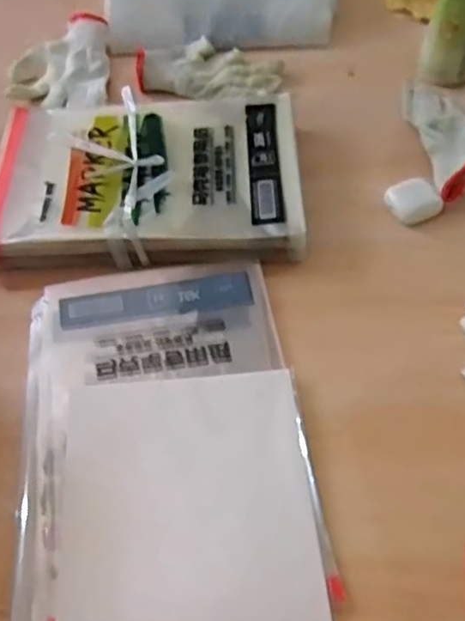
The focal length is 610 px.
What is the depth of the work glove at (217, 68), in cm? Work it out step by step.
Endpoints: (135, 70), (283, 65)
Actual span ≈ 19.0 cm
Span in pixels = √((283 - 135)² + (70 - 65)²) = 148 px
Distance from the camera = focal length · actual span / span in pixels = 610 · 19.0 / 148 = 78.3 cm
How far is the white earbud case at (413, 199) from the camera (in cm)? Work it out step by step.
Endpoints: (389, 211), (435, 188)
Actual span ≈ 5.3 cm
Span in pixels = √((435 - 389)² + (211 - 188)²) = 51 px
Distance from the camera = focal length · actual span / span in pixels = 610 · 5.3 / 51 = 63.4 cm
